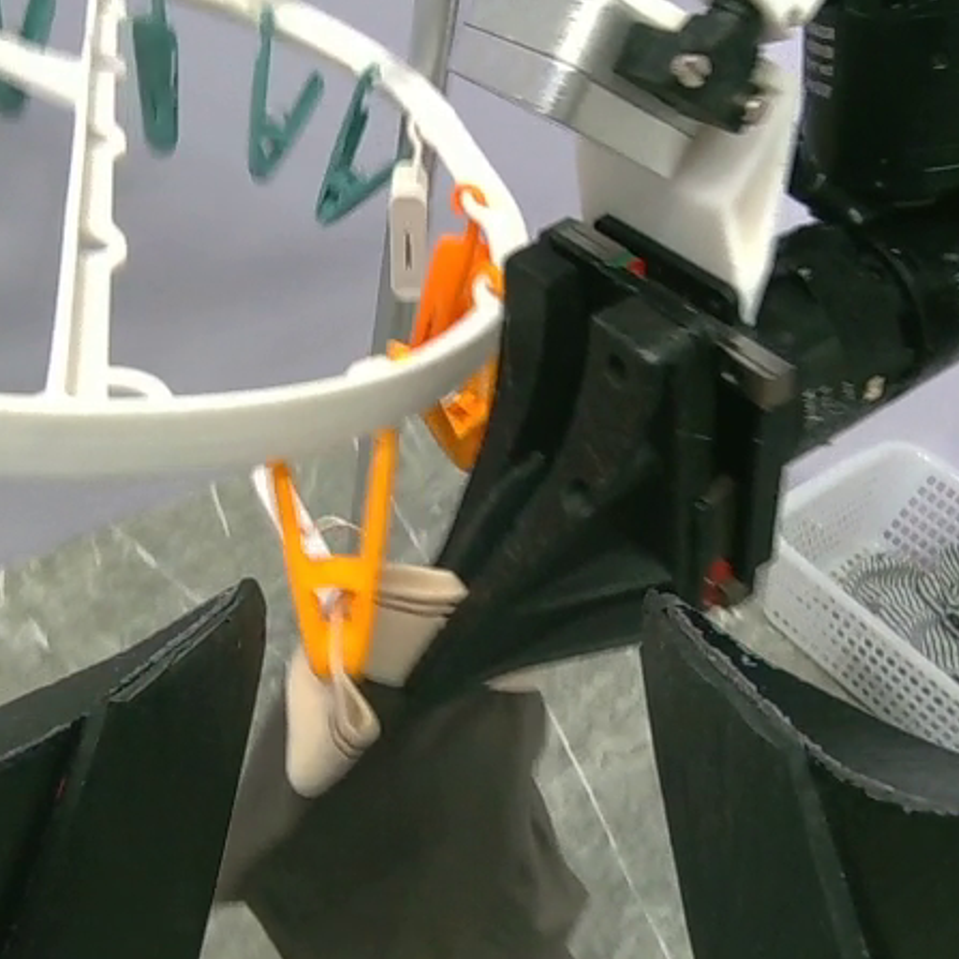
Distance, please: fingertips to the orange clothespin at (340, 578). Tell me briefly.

The orange clothespin at (340, 578) lies roughly 7.0 cm from the fingertips.

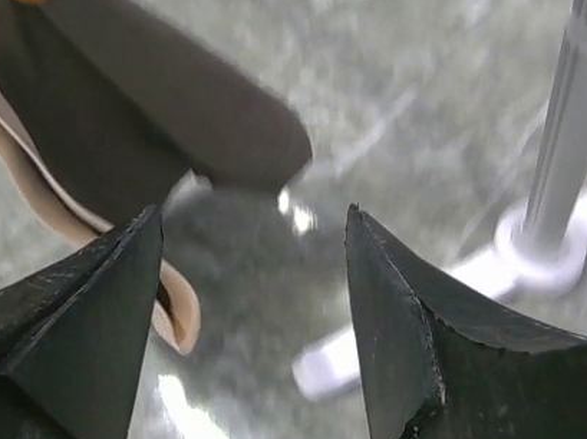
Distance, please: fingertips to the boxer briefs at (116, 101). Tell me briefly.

The boxer briefs at (116, 101) lies roughly 14.1 cm from the fingertips.

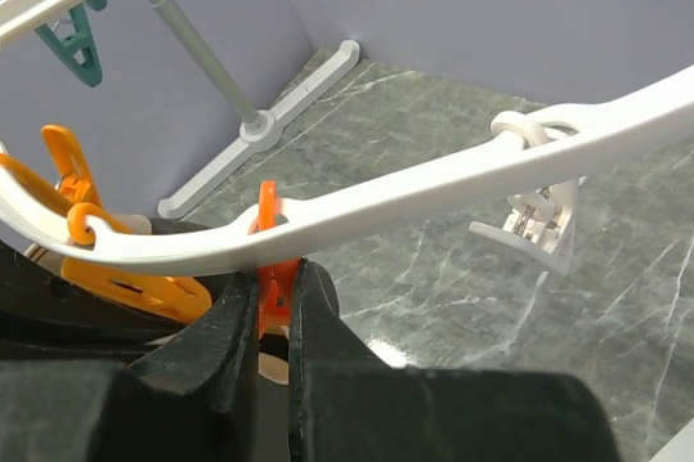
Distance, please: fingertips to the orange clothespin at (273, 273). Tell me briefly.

The orange clothespin at (273, 273) lies roughly 1.2 cm from the fingertips.

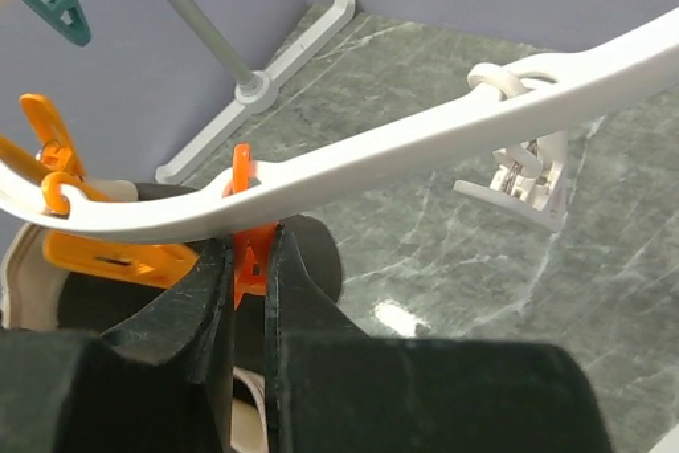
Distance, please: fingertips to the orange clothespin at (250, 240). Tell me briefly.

The orange clothespin at (250, 240) lies roughly 1.3 cm from the fingertips.

